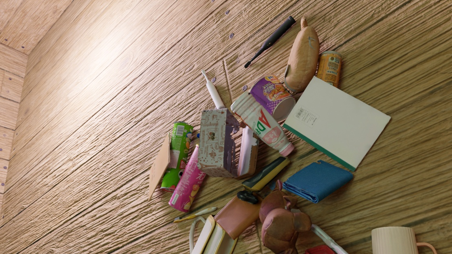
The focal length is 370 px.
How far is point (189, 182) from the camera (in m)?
1.139
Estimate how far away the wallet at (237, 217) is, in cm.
100.3
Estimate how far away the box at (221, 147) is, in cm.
105.0
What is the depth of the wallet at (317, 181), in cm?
85.0
